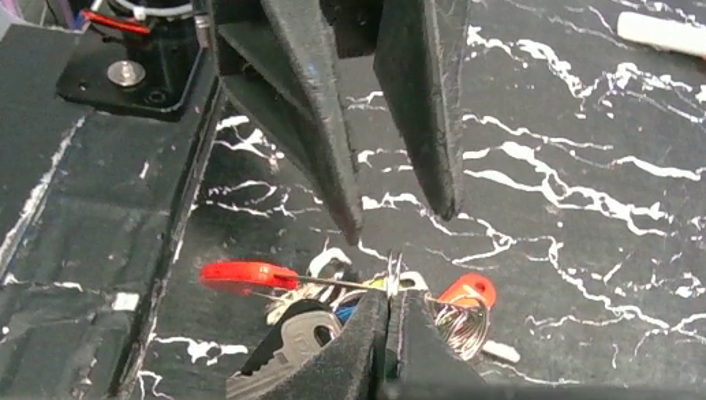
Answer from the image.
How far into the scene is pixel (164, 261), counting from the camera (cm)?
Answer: Around 30.7 centimetres.
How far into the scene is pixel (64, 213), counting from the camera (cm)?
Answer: Around 31.8 centimetres.
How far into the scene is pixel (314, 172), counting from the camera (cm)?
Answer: Around 18.6 centimetres.
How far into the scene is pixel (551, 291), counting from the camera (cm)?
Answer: Around 31.5 centimetres.
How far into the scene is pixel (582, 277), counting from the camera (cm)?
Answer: Around 32.2 centimetres.
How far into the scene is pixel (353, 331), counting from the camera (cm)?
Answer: Around 11.0 centimetres.
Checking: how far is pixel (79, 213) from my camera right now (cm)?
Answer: Pixel (79, 213) sits about 31.9 centimetres away.
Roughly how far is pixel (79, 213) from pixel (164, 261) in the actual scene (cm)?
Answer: Looks like 5.2 centimetres.
